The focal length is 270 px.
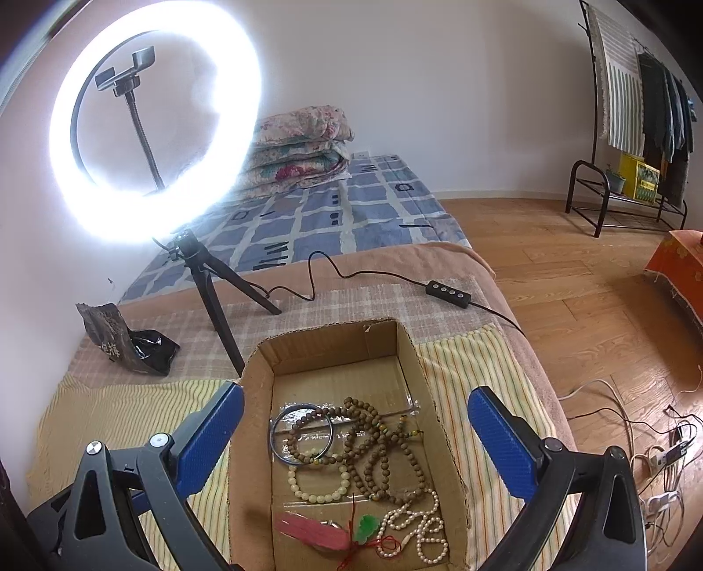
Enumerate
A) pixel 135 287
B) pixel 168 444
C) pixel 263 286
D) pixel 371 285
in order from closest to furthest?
pixel 168 444, pixel 371 285, pixel 263 286, pixel 135 287

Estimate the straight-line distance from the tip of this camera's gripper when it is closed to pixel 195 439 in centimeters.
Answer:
8.1

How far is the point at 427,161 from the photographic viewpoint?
1.353 m

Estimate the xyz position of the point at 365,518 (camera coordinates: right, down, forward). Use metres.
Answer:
(0.010, 0.184, 0.180)

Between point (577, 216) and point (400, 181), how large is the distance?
1286mm

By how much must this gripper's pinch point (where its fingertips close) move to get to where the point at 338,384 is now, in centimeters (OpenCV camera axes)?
(-1.9, 5.3, 16.9)

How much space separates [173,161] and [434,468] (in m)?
1.370

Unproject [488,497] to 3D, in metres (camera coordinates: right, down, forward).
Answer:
(0.123, 0.176, 0.178)

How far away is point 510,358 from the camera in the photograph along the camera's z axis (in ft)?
0.917

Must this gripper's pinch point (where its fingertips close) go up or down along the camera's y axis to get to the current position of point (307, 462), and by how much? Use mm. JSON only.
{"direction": "down", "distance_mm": 113}

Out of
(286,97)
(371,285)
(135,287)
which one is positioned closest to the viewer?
(371,285)

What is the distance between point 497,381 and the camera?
264 millimetres

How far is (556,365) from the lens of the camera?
59.4cm

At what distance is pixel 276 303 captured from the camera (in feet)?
1.449

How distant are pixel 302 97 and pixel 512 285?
1.345 meters

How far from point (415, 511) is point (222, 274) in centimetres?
34.3

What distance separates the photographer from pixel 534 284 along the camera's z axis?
2.769 feet

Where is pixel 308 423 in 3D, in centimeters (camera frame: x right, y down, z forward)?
(-4.8, 12.4, 26.4)

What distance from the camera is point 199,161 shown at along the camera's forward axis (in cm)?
20.1

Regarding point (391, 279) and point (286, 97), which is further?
point (286, 97)

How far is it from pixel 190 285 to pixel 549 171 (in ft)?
6.643

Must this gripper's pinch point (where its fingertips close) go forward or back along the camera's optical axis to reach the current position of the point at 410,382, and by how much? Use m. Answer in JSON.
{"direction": "forward", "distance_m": 0.139}

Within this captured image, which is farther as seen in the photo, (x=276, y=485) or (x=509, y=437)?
(x=276, y=485)

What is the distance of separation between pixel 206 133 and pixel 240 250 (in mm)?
1091

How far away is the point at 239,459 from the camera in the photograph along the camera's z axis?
0.195m

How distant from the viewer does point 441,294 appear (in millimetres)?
384

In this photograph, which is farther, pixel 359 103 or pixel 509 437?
pixel 359 103
